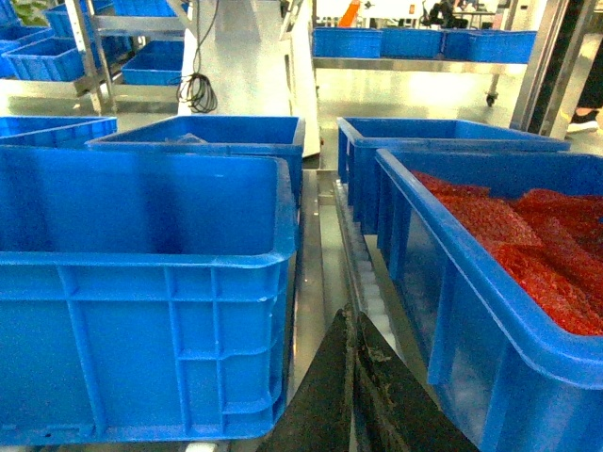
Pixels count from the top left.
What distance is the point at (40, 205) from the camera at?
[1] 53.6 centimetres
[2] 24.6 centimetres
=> 1
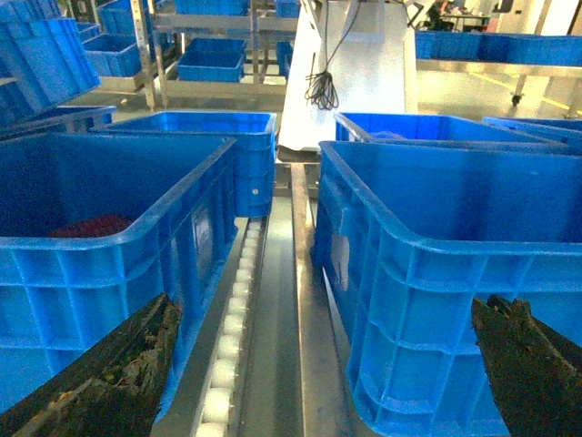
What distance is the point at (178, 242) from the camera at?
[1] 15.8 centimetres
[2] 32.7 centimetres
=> 2
